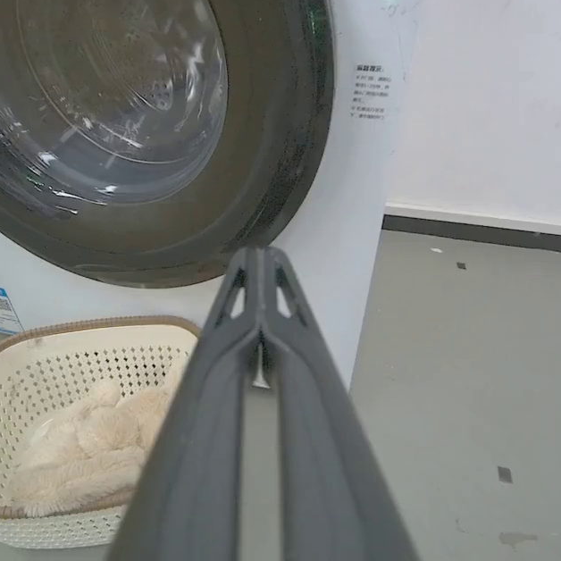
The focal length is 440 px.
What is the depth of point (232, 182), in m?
0.438
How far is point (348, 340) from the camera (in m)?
0.560
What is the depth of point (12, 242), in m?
0.614
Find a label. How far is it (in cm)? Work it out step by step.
Position in the image: (372, 79)
Edges: (369, 119), (374, 65)
Apparent size = √((374 − 369)² + (119 − 65)²) = 54 px
True size ≈ 4.5 cm
Distance from the camera = focal length × true size / apparent size = 440 × 4.5 / 54 = 36.7 cm
